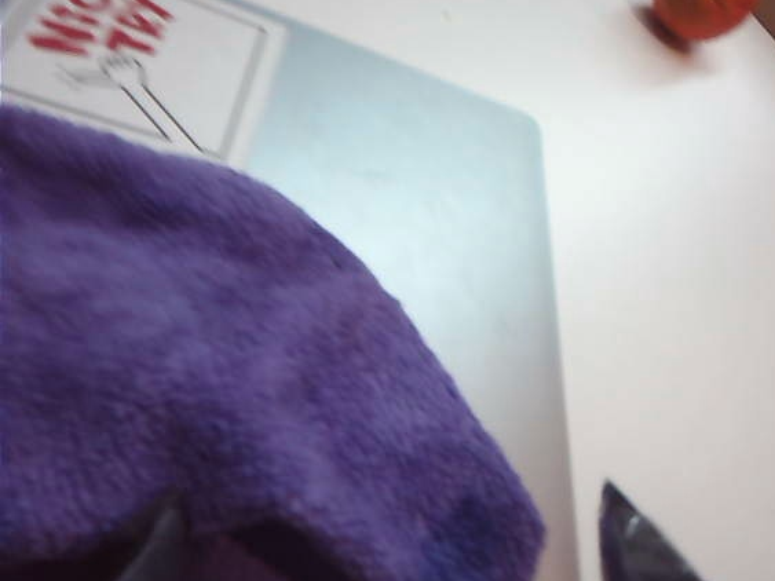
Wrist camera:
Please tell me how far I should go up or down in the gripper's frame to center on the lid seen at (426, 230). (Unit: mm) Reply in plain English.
Move 30 mm down.
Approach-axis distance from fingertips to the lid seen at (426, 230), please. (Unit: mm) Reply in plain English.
154 mm forward.
